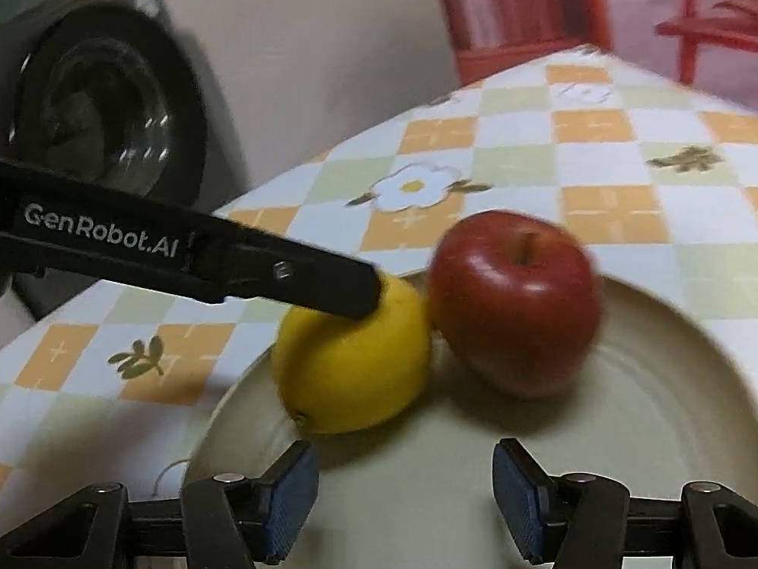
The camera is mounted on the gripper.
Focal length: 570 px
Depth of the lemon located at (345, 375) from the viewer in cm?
18.5
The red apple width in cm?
6.1
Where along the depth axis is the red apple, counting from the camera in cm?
17.9
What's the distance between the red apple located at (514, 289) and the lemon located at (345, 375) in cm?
6.1
